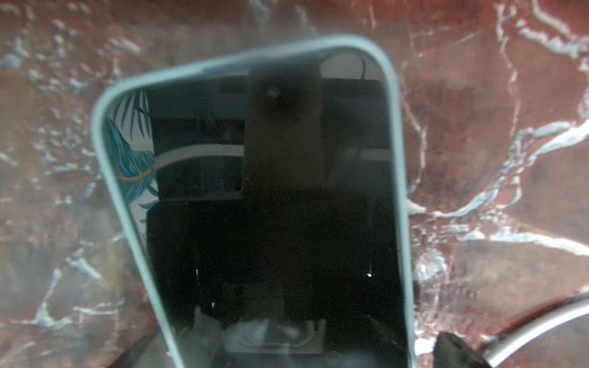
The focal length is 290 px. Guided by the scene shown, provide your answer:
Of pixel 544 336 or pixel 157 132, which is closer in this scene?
pixel 157 132

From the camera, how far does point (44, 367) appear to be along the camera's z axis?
0.10 m

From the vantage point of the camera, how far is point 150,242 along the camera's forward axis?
8.8cm

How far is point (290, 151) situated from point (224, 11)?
1.47 inches

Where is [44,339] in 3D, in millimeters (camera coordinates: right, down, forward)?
(-81, 47, 95)

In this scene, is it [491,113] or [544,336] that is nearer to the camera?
[491,113]

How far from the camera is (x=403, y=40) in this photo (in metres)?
0.08

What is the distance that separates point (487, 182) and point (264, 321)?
8.3cm

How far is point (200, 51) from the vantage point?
74mm

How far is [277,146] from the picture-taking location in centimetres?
8.3

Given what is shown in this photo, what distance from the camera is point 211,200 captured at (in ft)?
0.28

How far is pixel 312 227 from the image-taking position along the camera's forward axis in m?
0.09

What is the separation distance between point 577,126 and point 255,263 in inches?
4.23

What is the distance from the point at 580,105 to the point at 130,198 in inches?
5.36

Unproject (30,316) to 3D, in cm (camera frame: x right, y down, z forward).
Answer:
(-8.3, 3.9, 9.2)

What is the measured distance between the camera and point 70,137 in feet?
0.26

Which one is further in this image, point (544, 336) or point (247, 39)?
point (544, 336)

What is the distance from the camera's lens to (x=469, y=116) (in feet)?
0.28

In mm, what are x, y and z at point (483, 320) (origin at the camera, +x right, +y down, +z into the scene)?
(70, 47, 107)

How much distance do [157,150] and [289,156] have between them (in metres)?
0.04

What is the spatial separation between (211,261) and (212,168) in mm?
28
